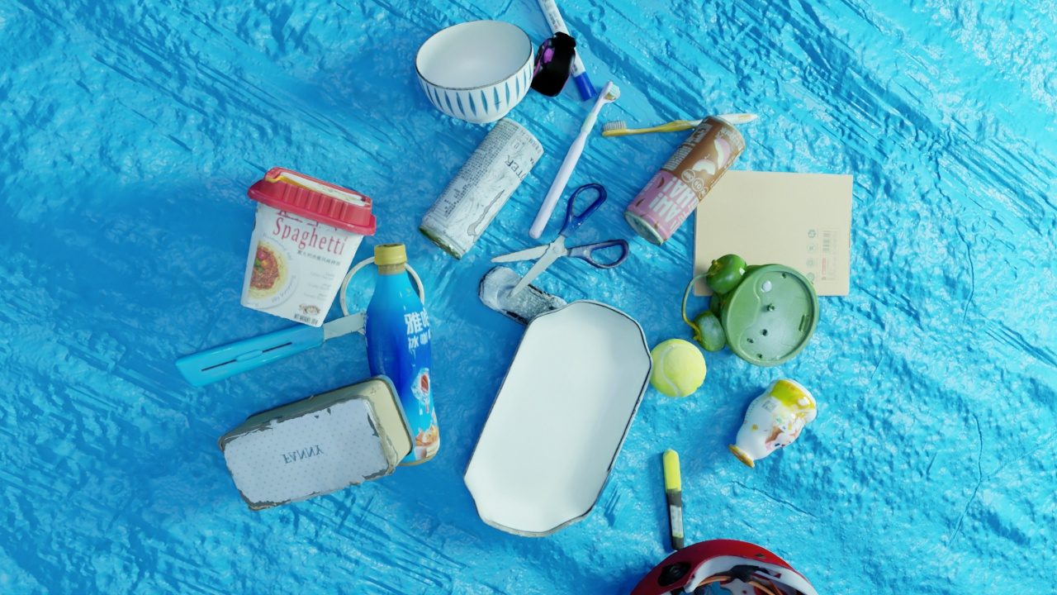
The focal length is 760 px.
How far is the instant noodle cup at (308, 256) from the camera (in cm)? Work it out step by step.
Endpoints: (319, 179), (274, 316)
Physical size ≈ 13.7 cm
Size in the image = √((319 − 274)² + (316 − 179)²) = 144 px
Depth = focal length × physical size / size in the image = 760 × 13.7 / 144 = 72.3 cm
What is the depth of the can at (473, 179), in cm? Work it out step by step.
Endpoints: (526, 128), (437, 245)
Physical size ≈ 15.1 cm
Size in the image = √((526 − 437)² + (245 − 128)²) = 147 px
Depth = focal length × physical size / size in the image = 760 × 15.1 / 147 = 78.1 cm
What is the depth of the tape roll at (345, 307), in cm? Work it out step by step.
Endpoints: (340, 307), (416, 271)
Physical size ≈ 8.7 cm
Size in the image = √((416 − 340)² + (307 − 271)²) = 84 px
Depth = focal length × physical size / size in the image = 760 × 8.7 / 84 = 78.7 cm
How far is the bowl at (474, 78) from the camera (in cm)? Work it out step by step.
Endpoints: (415, 63), (533, 63)
Physical size ≈ 11.9 cm
Size in the image = 533 − 415 = 118 px
Depth = focal length × physical size / size in the image = 760 × 11.9 / 118 = 76.6 cm
